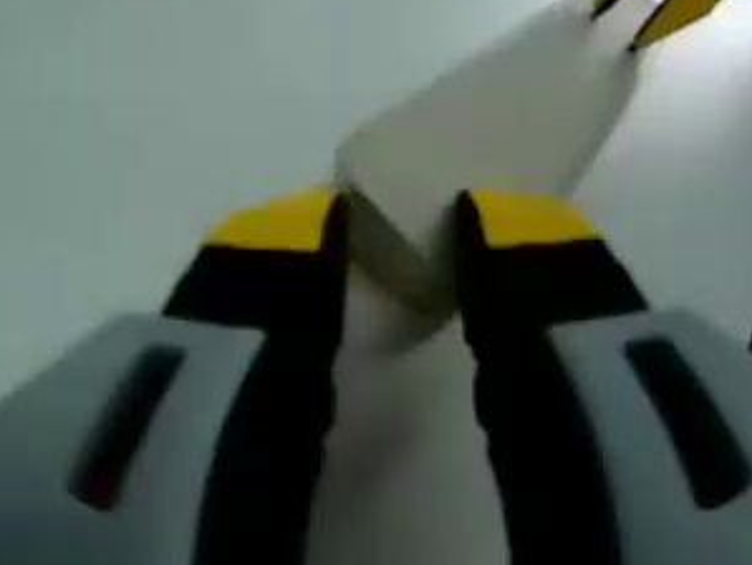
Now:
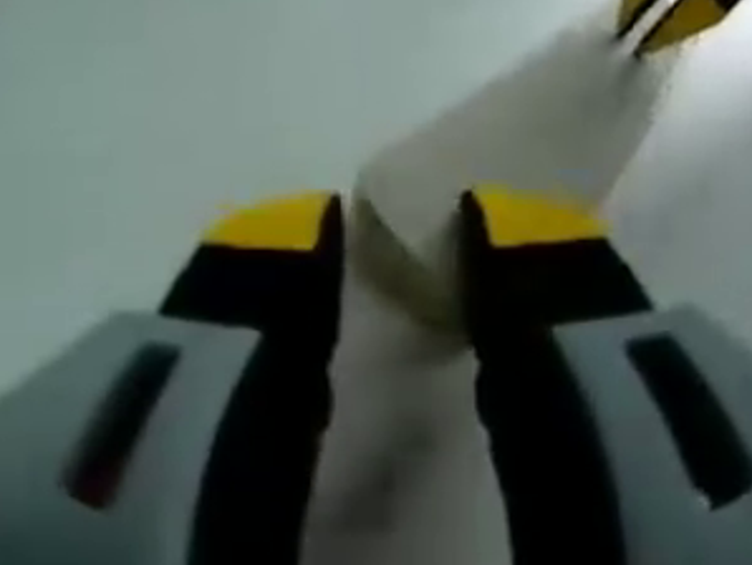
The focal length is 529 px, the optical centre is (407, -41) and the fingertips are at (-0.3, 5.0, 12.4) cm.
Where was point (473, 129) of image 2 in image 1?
[451, 111]
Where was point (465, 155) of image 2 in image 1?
[446, 135]
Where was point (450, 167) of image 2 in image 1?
[428, 143]
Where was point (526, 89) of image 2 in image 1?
[500, 73]
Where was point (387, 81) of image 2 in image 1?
[362, 59]
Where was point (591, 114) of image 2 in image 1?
[565, 103]
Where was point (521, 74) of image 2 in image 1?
[494, 58]
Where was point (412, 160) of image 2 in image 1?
[395, 139]
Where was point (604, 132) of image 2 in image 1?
[577, 121]
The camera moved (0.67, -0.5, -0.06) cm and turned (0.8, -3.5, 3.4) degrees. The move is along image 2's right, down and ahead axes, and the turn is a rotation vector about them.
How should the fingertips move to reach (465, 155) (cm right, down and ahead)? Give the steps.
In image 1: (446, 135)
Lens distortion: small
Corrected for the turn = (446, 135) rotated by (-0.8, 3.5, -3.4) degrees = (490, 141)
Shift in x = 490 - 465 = 25 px
Pixels from centre = 490 - 407 = 83 px
Depth = (focal length × move right - pixels from centre × move ahead) / shift = (529 × 0.67 - 83 × (-0.06)) / 25 = (354.43 - (-4.98)) / 25 = 359.41 / 25 = 14.4 cm
Right of the camera ≈ 1.7 cm
Down from the camera ≈ 5.6 cm
From the fingertips = (right, down, depth) - fingertips = (1.7, 5.6, 14.4) - (-0.3, 5.0, 12.4) = (2.0, 0.6, 2.0) cm
Between the fingers? no
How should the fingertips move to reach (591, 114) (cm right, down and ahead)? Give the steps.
In image 1: (565, 103)
Lens distortion: too large to triangulate
Depth ≈ 18.8 cm
Right of the camera ≈ 7.0 cm
Down from the camera ≈ 6.0 cm
From the fingertips = (right, down, depth) - fingertips = (7.0, 6.0, 18.8) - (-0.3, 5.0, 12.4) = (7.3, 1.0, 6.4) cm
Between the fingers? no
